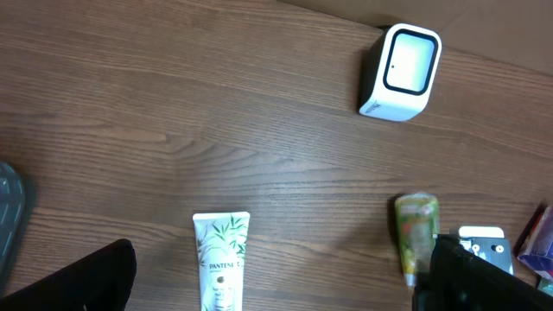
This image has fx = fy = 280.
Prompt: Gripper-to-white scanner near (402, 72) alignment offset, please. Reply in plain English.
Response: I'd say 177 mm right and 4 mm up.

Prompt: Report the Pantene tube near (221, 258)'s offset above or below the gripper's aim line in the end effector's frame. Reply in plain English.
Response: Estimate: 210 mm down.

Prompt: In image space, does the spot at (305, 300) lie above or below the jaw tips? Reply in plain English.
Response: The spot at (305, 300) appears below the jaw tips in the photo.

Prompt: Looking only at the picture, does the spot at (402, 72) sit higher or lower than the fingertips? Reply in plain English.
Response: The spot at (402, 72) is higher in the picture.

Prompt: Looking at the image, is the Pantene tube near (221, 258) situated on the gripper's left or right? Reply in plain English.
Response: The Pantene tube near (221, 258)? left.

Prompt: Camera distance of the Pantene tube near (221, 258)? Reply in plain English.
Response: It's 367 mm away.

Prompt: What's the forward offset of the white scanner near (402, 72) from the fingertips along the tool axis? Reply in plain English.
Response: 341 mm.

